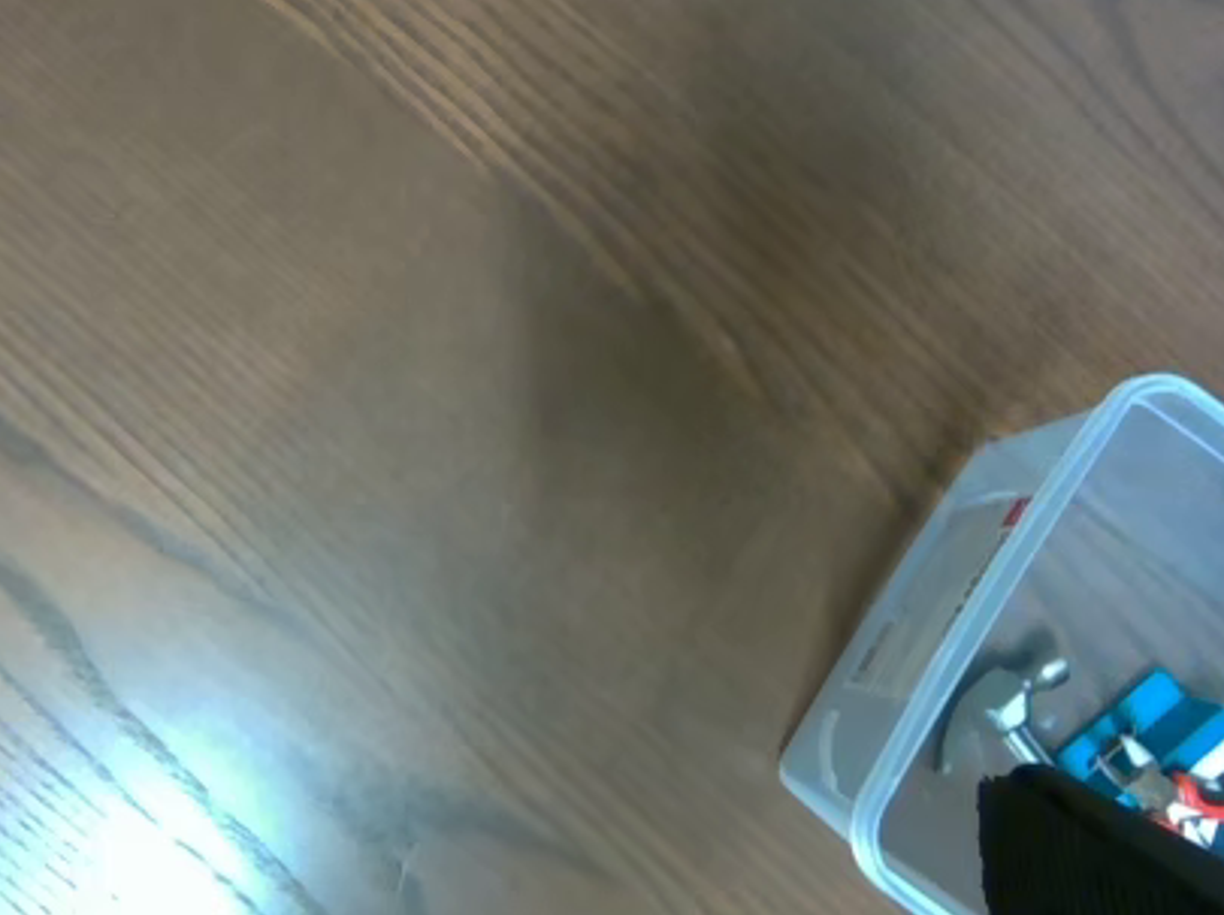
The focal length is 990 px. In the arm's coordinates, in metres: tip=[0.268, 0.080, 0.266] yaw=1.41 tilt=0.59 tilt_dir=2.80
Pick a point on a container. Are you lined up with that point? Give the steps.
Container: pixel (1137, 542)
Spot straight below the gripper: (417, 646)
Offset right in the picture ≈ 0.295 m
Offset up in the picture ≈ 0.043 m
Picture right, in the arm's axes = (cos(yaw), sin(yaw)) = (cos(1.41), sin(1.41)) = (0.160, 0.987)
Picture up, in the arm's axes = (-sin(yaw), cos(yaw)) = (-0.987, 0.160)
Move = offset right × picture right + offset up × picture up = 0.295 × (0.160, 0.987) + 0.043 × (-0.987, 0.160) = (0.005, 0.298) m
New position = tip + move = (0.268, 0.080) + (0.005, 0.298) = (0.273, 0.378) m
Distance to move = √(0.005² + 0.298²) = 0.298 m
Lined up (within 0.02 m)? 0.298 ≥ 0.02, so no
